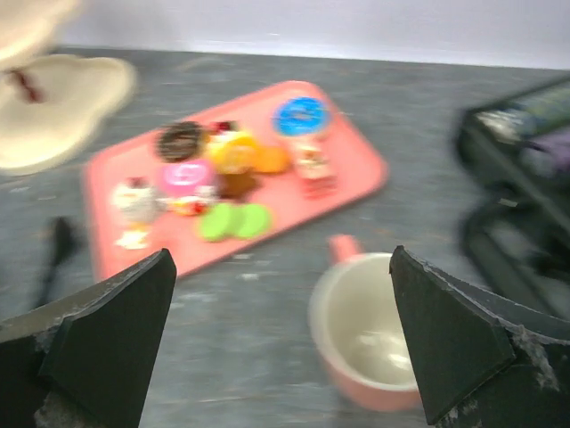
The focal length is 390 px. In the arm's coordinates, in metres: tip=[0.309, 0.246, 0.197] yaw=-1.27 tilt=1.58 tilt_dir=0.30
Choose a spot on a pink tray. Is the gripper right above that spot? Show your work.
Pink tray: pixel (128, 160)
Going straight down, the gripper lands at: (314, 391)
Error right in the image: about -0.217 m
Error up in the image: about 0.275 m
Image right, in the arm's axes = (cos(yaw), sin(yaw)) = (cos(-1.27), sin(-1.27)) = (0.296, -0.955)
Image up, in the arm's axes = (-sin(yaw), cos(yaw)) = (0.955, 0.296)
Move = error right * image right + error up * image up = -0.217 * (0.296, -0.955) + 0.275 * (0.955, 0.296) = (0.198, 0.289) m
Goal = tip + move = (0.309, 0.246) + (0.198, 0.289) = (0.507, 0.535) m
Distance to move = sqrt(0.198^2 + 0.289^2) = 0.350 m
Lined up (within 0.02 m)? 0.350 >= 0.02, so no
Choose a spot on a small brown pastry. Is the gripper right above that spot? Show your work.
Small brown pastry: pixel (181, 140)
Going straight down, the gripper lands at: (314, 391)
Error right in the image: about -0.138 m
Error up in the image: about 0.267 m
Image right, in the arm's axes = (cos(yaw), sin(yaw)) = (cos(-1.27), sin(-1.27)) = (0.296, -0.955)
Image up, in the arm's axes = (-sin(yaw), cos(yaw)) = (0.955, 0.296)
Move = error right * image right + error up * image up = -0.138 * (0.296, -0.955) + 0.267 * (0.955, 0.296) = (0.214, 0.211) m
Goal = tip + move = (0.309, 0.246) + (0.214, 0.211) = (0.523, 0.457) m
Distance to move = sqrt(0.214^2 + 0.211^2) = 0.301 m
Lined up (within 0.02 m)? 0.301 >= 0.02, so no
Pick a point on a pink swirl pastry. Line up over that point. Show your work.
Pink swirl pastry: pixel (181, 177)
Going straight down, the gripper lands at: (314, 391)
Error right in the image: about -0.126 m
Error up in the image: about 0.201 m
Image right, in the arm's axes = (cos(yaw), sin(yaw)) = (cos(-1.27), sin(-1.27)) = (0.296, -0.955)
Image up, in the arm's axes = (-sin(yaw), cos(yaw)) = (0.955, 0.296)
Move = error right * image right + error up * image up = -0.126 * (0.296, -0.955) + 0.201 * (0.955, 0.296) = (0.155, 0.180) m
Goal = tip + move = (0.309, 0.246) + (0.155, 0.180) = (0.464, 0.426) m
Distance to move = sqrt(0.155^2 + 0.180^2) = 0.238 m
Already lined up (within 0.02 m)? 0.238 >= 0.02, so no
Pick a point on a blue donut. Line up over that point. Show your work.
Blue donut: pixel (302, 116)
Going straight down, the gripper lands at: (314, 391)
Error right in the image: about 0.003 m
Error up in the image: about 0.288 m
Image right, in the arm's axes = (cos(yaw), sin(yaw)) = (cos(-1.27), sin(-1.27)) = (0.296, -0.955)
Image up, in the arm's axes = (-sin(yaw), cos(yaw)) = (0.955, 0.296)
Move = error right * image right + error up * image up = 0.003 * (0.296, -0.955) + 0.288 * (0.955, 0.296) = (0.276, 0.082) m
Goal = tip + move = (0.309, 0.246) + (0.276, 0.082) = (0.585, 0.328) m
Distance to move = sqrt(0.276^2 + 0.082^2) = 0.288 m
Already lined up (within 0.02 m)? 0.288 >= 0.02, so no
